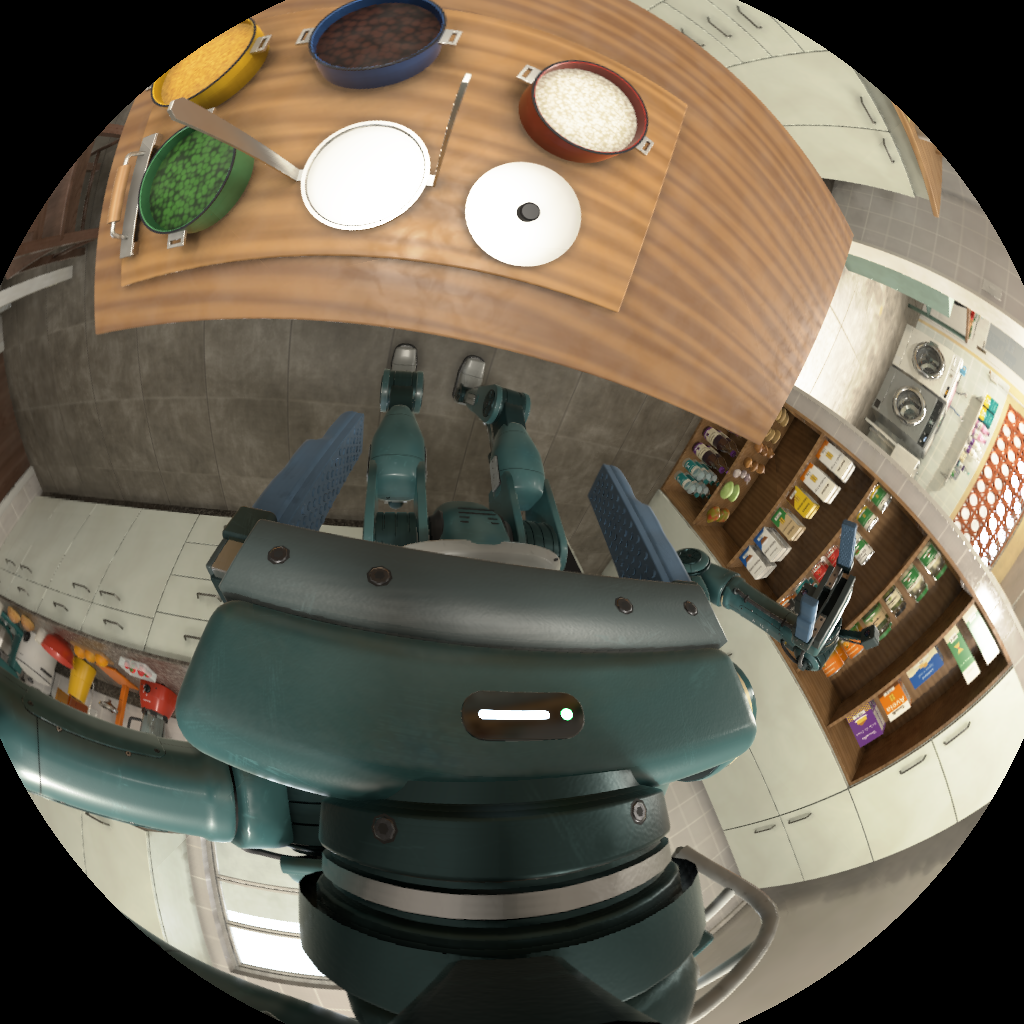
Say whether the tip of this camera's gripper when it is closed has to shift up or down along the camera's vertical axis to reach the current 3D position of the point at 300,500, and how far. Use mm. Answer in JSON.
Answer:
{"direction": "down", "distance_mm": 22}

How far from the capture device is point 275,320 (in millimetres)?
852

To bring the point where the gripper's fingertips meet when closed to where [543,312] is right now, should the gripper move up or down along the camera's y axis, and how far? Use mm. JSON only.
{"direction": "up", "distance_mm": 215}

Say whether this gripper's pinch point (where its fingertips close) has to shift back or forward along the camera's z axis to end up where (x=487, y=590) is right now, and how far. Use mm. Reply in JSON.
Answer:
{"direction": "back", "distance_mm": 88}

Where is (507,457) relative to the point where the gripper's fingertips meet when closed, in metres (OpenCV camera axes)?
(0.004, -0.086, 0.534)

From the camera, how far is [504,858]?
0.02 m

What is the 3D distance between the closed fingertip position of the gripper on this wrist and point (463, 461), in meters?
1.37

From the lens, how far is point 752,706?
27.8 cm

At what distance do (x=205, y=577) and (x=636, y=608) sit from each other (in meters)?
1.50

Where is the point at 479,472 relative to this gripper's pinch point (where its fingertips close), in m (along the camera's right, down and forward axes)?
(-0.138, -0.157, 1.398)

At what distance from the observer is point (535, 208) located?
0.24 meters

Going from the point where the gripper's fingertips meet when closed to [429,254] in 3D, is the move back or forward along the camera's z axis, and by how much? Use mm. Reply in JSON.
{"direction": "forward", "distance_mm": 124}

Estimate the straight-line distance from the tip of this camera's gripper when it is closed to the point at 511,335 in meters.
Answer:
0.29

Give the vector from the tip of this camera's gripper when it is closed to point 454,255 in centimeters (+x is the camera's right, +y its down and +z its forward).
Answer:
(-4.8, -24.5, 13.1)

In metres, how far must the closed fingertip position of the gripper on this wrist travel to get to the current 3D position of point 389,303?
0.28

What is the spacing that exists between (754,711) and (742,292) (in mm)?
604

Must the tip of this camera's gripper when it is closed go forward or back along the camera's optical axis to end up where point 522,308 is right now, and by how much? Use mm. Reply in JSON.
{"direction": "forward", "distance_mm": 199}

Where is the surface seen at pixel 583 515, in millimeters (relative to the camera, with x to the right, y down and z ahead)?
(416, 20, 1934)

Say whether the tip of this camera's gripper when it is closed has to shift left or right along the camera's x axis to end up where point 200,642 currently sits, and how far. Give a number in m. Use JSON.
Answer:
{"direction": "left", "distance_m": 0.037}

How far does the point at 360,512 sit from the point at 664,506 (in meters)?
1.69
